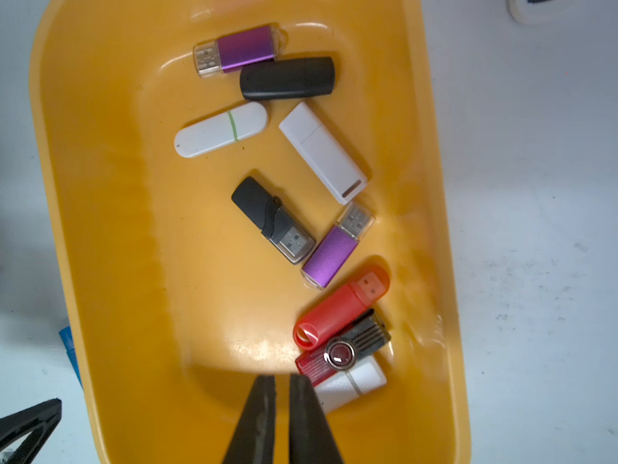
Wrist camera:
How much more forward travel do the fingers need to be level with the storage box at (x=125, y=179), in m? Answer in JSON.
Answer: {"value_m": 0.111}
